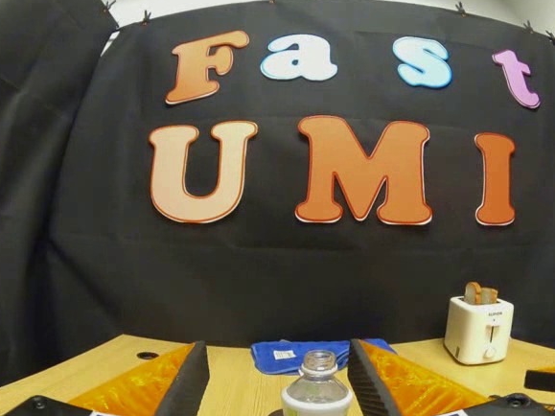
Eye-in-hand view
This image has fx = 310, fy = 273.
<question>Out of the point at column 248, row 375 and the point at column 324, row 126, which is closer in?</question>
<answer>point at column 248, row 375</answer>
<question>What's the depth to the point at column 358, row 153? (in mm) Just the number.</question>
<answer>722</answer>
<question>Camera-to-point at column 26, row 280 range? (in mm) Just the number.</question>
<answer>571</answer>
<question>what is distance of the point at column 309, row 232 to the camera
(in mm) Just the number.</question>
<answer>707</answer>
